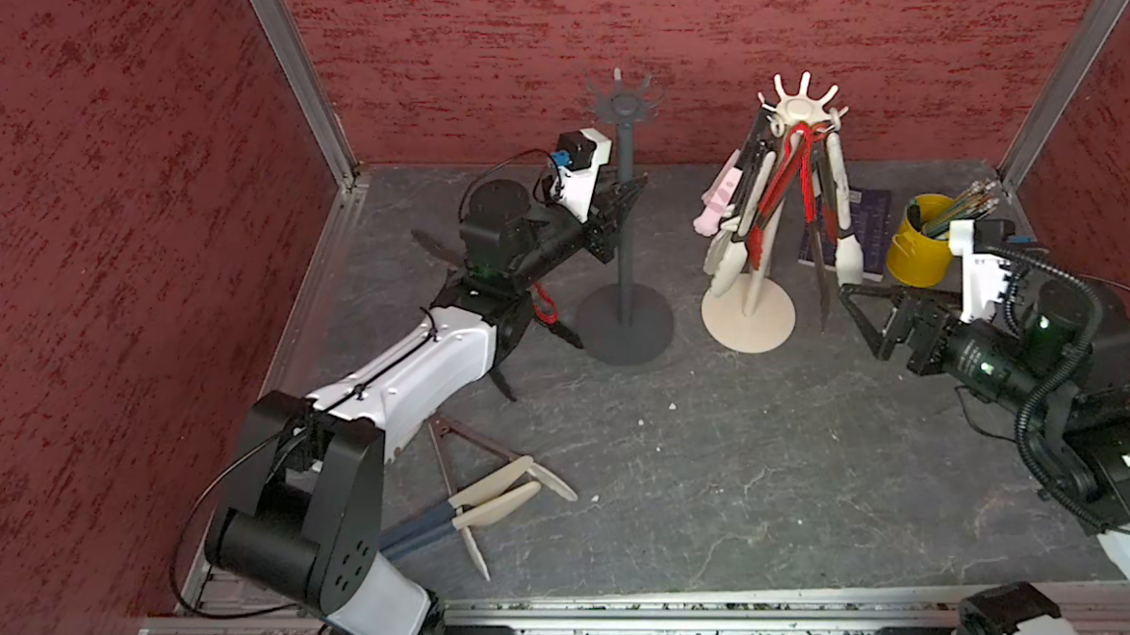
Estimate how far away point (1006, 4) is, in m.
1.01
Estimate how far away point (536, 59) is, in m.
1.08
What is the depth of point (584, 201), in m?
0.72
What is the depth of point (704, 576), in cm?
81.4
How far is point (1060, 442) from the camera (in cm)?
50.6
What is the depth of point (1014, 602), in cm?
67.5
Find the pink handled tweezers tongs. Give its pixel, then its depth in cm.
(718, 196), 79.6 cm
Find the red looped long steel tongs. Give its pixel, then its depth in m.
(806, 133), 0.709 m
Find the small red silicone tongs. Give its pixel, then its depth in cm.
(802, 133), 70.3 cm
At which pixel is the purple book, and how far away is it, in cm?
(874, 208), 116.7 cm
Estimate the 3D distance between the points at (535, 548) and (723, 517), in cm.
23.1
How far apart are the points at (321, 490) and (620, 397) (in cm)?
54.6
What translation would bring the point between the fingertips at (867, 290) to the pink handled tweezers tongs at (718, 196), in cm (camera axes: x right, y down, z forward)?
-13.8, -9.9, 10.5
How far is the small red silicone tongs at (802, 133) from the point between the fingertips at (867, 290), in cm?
17.0
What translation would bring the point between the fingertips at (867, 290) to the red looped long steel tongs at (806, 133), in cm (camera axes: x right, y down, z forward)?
-5.7, -15.8, 1.8
